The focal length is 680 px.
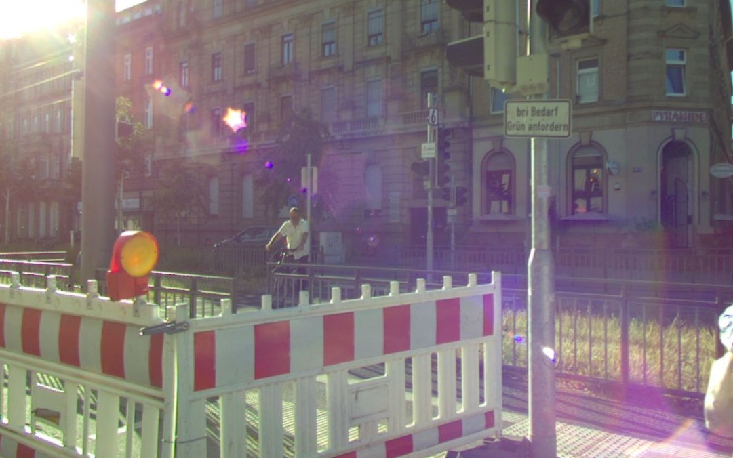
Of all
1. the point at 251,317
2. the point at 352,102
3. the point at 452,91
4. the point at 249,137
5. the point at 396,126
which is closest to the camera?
the point at 251,317

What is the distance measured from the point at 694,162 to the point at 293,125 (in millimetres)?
21340

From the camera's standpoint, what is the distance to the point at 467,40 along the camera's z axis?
434 centimetres

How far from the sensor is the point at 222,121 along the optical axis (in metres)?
43.7

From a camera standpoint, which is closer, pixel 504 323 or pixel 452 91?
pixel 504 323

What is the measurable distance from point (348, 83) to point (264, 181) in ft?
25.4

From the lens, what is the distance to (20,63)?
63186 mm

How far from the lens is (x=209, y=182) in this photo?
146 feet

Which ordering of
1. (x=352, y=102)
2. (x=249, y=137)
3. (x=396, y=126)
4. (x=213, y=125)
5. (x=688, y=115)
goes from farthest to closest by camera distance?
1. (x=213, y=125)
2. (x=249, y=137)
3. (x=352, y=102)
4. (x=396, y=126)
5. (x=688, y=115)

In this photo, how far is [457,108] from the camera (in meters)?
31.9

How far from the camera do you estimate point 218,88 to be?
145 ft

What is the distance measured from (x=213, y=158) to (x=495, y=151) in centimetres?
2040

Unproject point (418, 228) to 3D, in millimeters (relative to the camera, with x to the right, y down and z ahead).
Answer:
(2576, -14, 34443)

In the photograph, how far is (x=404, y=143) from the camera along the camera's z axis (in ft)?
112

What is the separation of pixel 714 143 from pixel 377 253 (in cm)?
1614

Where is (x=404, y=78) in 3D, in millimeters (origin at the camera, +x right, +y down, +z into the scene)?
(1940, -7477, 34478)

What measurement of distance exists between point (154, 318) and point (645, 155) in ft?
72.8

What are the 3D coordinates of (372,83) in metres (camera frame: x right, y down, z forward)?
(0.32, -7.57, 35.95)

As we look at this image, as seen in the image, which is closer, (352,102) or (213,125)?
(352,102)

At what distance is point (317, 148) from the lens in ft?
106

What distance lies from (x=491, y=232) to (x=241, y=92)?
19662 mm

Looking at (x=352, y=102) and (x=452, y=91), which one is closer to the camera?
(x=452, y=91)

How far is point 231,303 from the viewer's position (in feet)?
42.1
